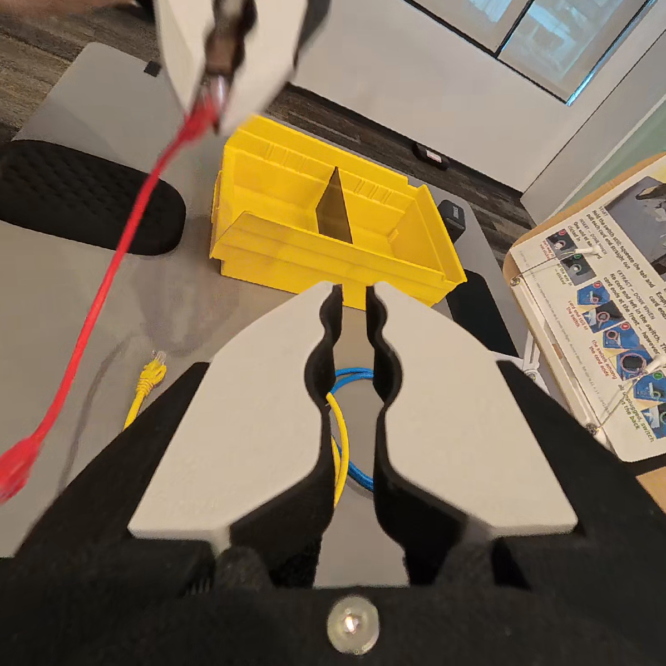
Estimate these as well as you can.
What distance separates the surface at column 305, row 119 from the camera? Maybe 104.6in.
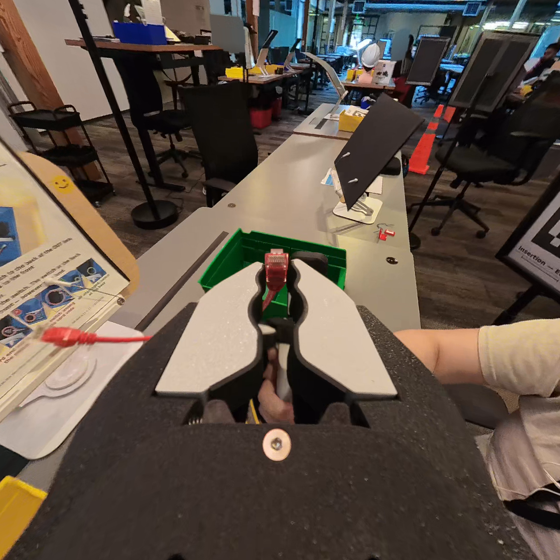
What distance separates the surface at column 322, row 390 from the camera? Maybe 2.6in.
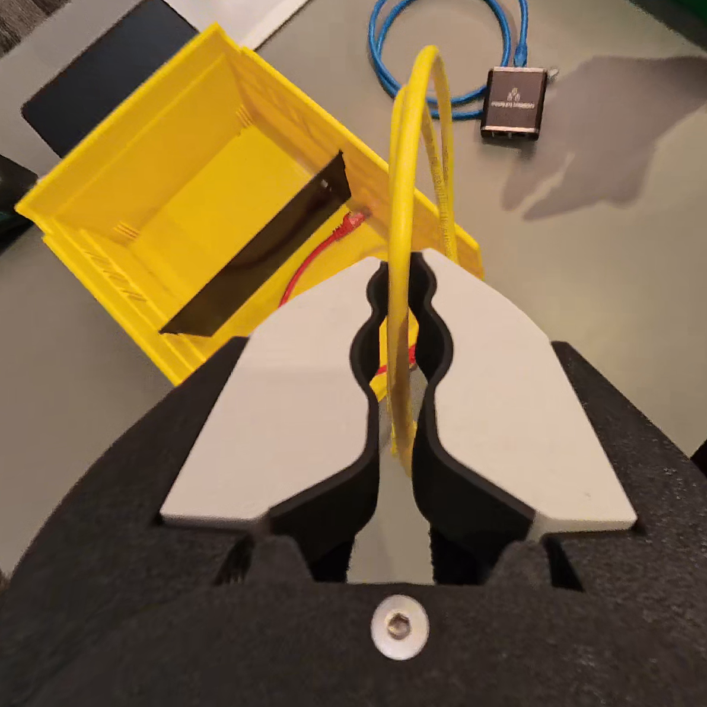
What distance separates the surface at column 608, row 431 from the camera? Maybe 2.9in.
